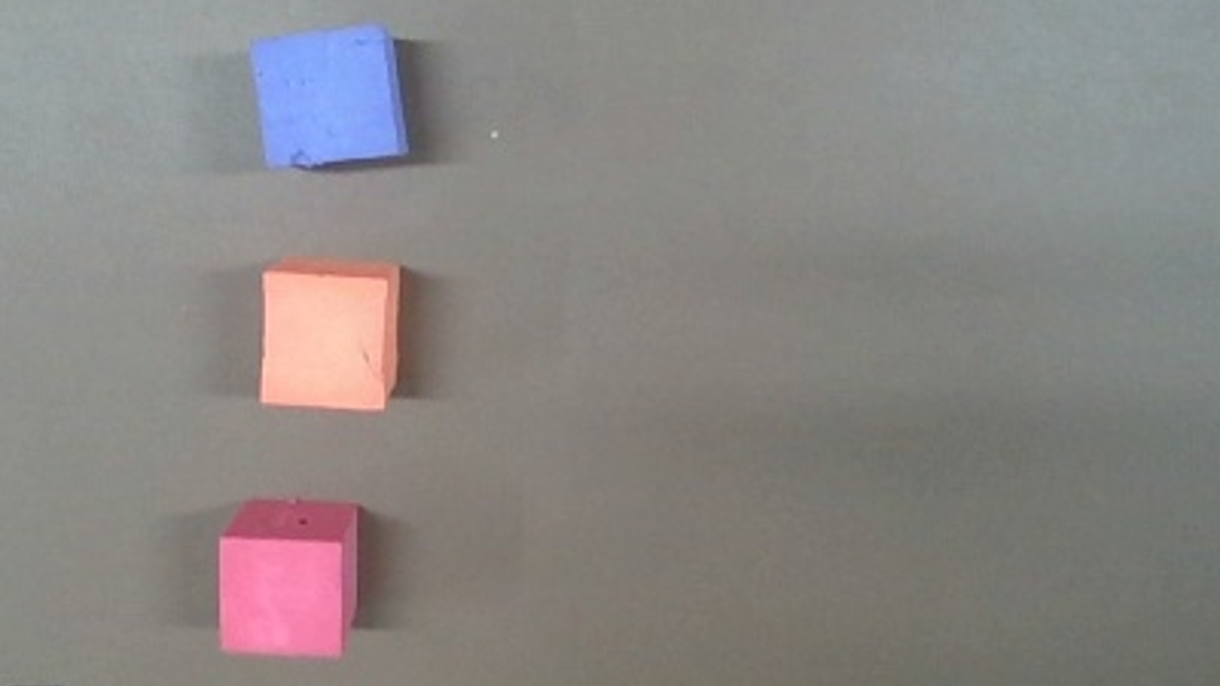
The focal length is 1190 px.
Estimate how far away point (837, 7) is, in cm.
58.7
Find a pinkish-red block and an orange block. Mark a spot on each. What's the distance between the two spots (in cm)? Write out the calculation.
Pinkish-red block: pixel (285, 547), depth: about 57.0 cm
Orange block: pixel (324, 306), depth: about 55.1 cm
Gap in the image plane: about 11.8 cm
Depth gap = 57.0 - 55.1 = 1.9 cm
Distance = sqrt(gap in the image plane^2 + depth gap^2) = sqrt(11.8^2 + 1.9^2) = 12.0 cm
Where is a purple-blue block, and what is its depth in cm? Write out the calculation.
Position in the image: (324, 83)
Edge pixels: (261, 107), (397, 89)
Apparent span = sqrt((397 - 261)^2 + (107 - 89)^2) = 137 px
True span: about 6.3 cm
Distance = focal length * true span / apparent span = 1190 * 6.3 / 137 = 54.7 cm
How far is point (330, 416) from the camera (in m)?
0.620
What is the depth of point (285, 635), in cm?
57.7
